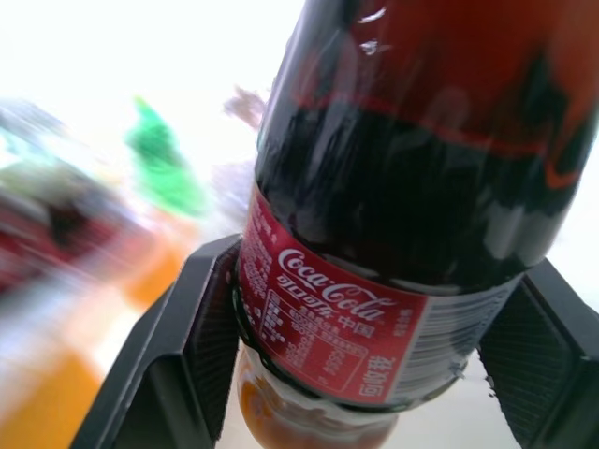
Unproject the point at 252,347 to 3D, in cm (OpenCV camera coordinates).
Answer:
(-0.8, 2.4, 7.0)

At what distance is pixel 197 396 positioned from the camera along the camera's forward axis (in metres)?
0.061

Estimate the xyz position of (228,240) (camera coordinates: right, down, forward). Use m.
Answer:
(-0.014, 0.004, 0.079)

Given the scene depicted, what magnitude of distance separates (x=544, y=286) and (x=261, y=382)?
0.185ft

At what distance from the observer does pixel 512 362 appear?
6.8 centimetres

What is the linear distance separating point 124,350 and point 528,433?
0.229ft

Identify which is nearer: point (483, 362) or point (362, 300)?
point (362, 300)

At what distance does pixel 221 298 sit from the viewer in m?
0.070

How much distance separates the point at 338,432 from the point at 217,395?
0.98 inches

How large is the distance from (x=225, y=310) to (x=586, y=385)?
0.199 feet

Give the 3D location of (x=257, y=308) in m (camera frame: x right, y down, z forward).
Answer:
(-0.007, 0.015, 0.065)

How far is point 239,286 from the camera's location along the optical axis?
0.071 m

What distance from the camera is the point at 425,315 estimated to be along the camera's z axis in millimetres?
55

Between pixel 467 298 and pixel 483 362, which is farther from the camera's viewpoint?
pixel 483 362

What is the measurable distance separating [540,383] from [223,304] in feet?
0.189

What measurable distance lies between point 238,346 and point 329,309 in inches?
1.16

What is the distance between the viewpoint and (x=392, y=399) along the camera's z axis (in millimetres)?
64

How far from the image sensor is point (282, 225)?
5.7 cm

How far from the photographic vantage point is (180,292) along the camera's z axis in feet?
0.219

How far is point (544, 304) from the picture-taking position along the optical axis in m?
0.064
